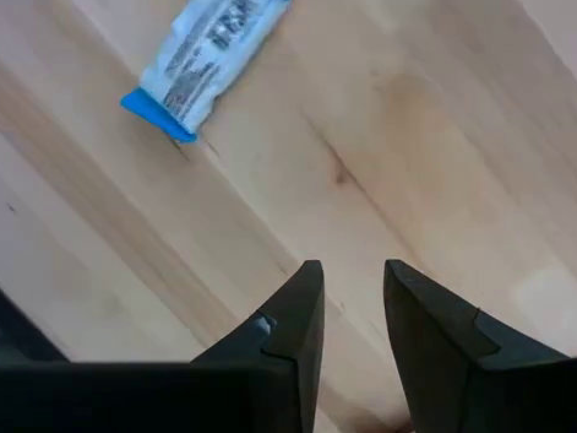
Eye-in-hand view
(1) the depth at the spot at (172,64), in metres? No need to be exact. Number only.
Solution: 0.16
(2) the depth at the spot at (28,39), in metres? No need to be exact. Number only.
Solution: 0.19
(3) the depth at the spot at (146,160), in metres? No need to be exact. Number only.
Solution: 0.19
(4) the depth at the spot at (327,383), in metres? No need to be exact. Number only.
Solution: 0.20
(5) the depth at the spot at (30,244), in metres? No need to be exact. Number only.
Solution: 0.22
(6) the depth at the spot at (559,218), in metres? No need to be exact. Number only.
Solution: 0.15
